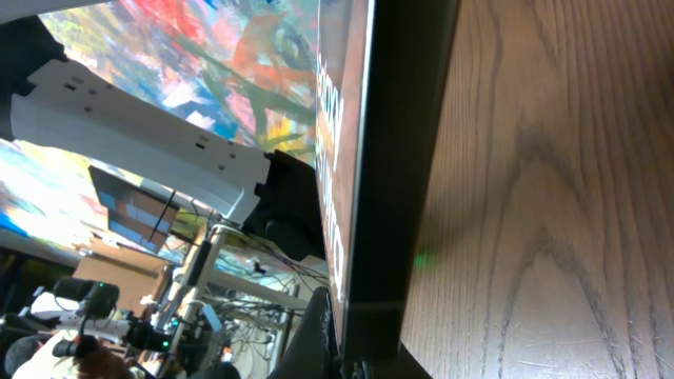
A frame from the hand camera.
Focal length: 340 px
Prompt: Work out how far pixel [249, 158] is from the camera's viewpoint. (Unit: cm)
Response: around 33.0 centimetres

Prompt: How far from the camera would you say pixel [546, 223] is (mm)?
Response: around 249 millimetres

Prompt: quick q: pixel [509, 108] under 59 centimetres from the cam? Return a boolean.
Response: true

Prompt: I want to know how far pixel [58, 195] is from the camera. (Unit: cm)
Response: around 250.3 centimetres

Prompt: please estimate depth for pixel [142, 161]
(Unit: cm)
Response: around 28.9 centimetres

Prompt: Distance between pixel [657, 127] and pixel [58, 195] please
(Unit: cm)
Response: around 320.6 centimetres

